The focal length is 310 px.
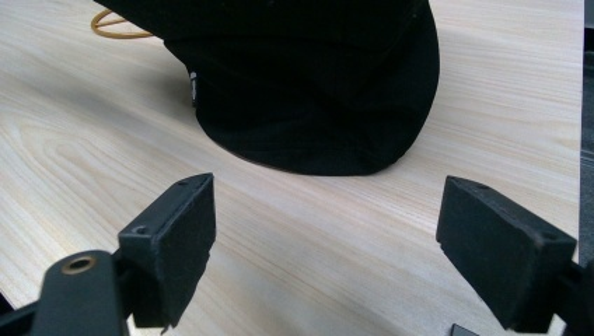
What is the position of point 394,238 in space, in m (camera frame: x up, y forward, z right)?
(-0.035, 0.150, 0.048)

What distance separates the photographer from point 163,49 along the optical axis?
0.327m

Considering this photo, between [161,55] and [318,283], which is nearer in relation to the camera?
[318,283]

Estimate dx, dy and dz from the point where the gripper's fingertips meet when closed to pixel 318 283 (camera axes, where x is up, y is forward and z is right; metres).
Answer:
(-0.045, 0.024, 0.001)

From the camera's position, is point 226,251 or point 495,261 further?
point 226,251

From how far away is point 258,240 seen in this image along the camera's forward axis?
15.4 cm

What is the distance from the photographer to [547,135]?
19.5cm

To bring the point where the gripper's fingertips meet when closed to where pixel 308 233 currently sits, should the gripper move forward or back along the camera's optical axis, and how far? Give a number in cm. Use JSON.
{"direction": "forward", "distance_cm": 4.2}

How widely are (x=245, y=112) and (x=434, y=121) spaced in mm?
131

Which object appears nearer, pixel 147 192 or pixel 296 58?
pixel 296 58

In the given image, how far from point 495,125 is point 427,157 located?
0.201 ft

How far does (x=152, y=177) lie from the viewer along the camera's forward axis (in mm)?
191

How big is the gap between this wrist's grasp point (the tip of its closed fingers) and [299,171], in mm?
73

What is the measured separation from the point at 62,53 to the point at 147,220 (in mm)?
385

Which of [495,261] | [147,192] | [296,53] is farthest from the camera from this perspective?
[147,192]

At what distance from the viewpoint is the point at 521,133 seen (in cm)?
19.8

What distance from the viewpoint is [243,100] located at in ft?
0.630

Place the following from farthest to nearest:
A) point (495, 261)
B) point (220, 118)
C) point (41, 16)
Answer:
point (41, 16) > point (220, 118) > point (495, 261)

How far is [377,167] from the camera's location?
0.181m

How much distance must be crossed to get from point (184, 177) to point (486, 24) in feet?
1.105

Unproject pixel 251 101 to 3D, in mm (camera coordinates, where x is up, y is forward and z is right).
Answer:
(41, 190, -28)

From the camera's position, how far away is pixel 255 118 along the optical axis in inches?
7.72

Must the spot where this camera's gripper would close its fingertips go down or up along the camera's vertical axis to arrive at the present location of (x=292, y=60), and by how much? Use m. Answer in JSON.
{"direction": "up", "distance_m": 0.063}

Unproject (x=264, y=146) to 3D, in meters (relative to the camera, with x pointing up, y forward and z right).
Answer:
(0.014, 0.193, -0.021)

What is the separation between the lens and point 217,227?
0.527ft

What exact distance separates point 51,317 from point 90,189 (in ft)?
0.551

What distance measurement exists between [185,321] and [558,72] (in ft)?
1.045
